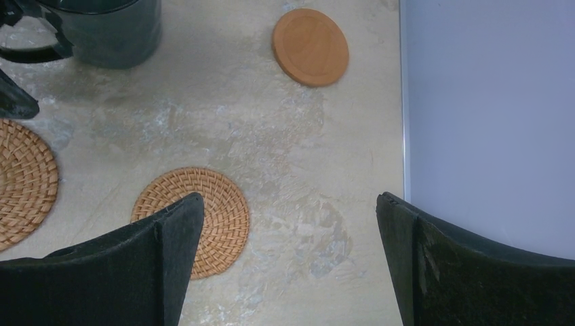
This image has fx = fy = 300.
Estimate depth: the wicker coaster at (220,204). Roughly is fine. roughly 10 inches
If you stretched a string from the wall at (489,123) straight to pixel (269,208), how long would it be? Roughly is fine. roughly 9 inches
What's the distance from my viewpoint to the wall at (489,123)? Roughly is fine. roughly 12 inches
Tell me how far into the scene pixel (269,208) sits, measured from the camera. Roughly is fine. roughly 11 inches
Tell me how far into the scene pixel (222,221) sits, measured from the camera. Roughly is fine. roughly 10 inches
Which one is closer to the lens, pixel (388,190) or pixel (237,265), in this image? pixel (237,265)
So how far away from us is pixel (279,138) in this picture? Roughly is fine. roughly 12 inches
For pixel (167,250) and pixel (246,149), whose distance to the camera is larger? pixel (246,149)
